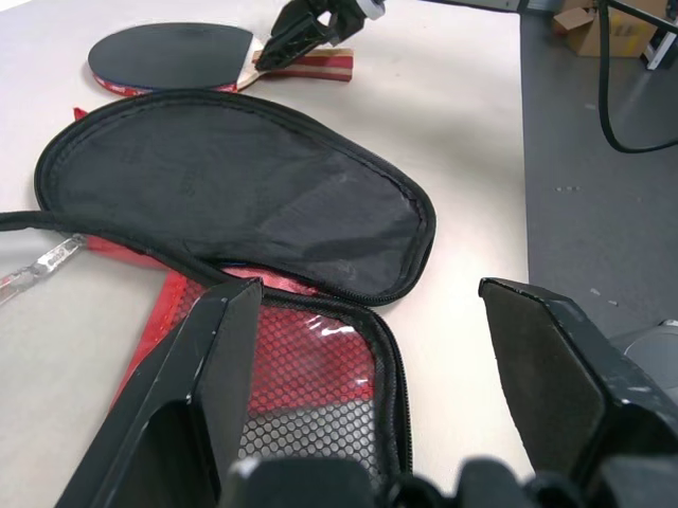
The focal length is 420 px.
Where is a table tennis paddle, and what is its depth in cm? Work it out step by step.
Location: (138, 60)
Endpoints: (88, 62), (352, 51)
Span in pixels = sqrt((352 - 88)**2 + (62 - 51)**2) = 264 px
Real span ~ 26.2 cm
Distance from the camera = focal length * real span / span in pixels = 420 * 26.2 / 264 = 41.7 cm
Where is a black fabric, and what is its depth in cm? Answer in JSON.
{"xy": [231, 177], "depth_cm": 28.4}
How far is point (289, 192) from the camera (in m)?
0.276
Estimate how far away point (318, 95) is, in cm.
39.7
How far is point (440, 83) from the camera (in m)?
0.428
